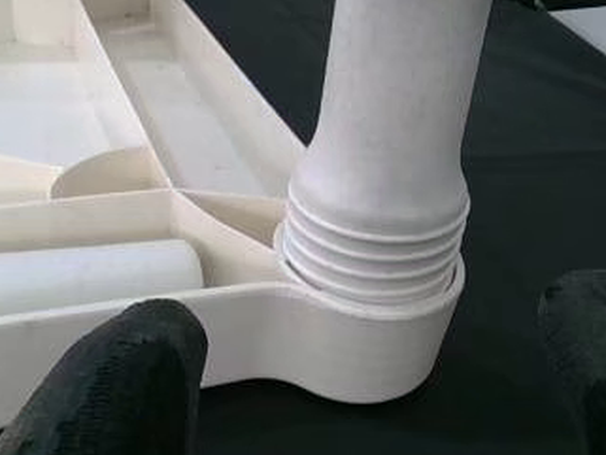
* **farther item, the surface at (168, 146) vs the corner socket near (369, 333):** the surface at (168, 146)
